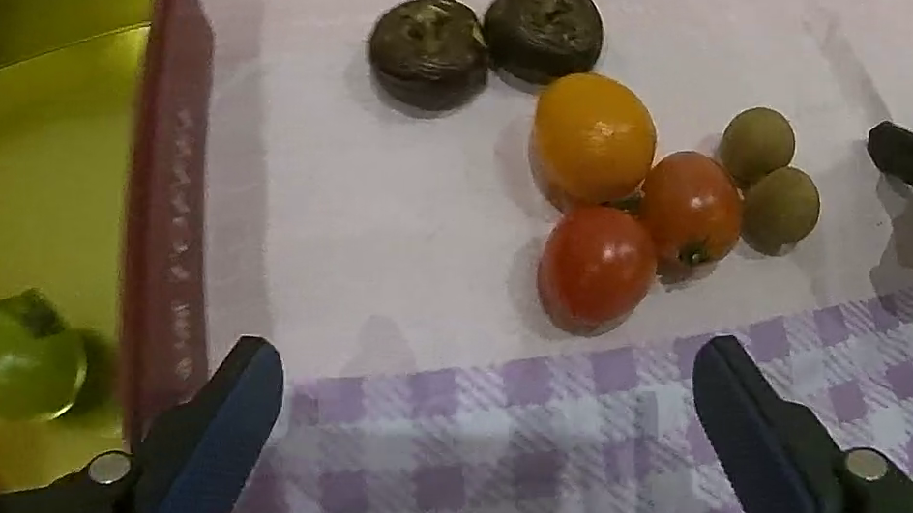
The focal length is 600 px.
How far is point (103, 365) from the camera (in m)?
0.148
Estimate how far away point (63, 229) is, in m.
0.167
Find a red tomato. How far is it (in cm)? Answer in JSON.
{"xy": [598, 260], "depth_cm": 14.8}
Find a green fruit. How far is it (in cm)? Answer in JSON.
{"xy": [28, 356], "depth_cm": 12.0}
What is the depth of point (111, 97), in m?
0.192
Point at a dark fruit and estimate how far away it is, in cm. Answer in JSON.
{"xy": [544, 20], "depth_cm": 18.9}
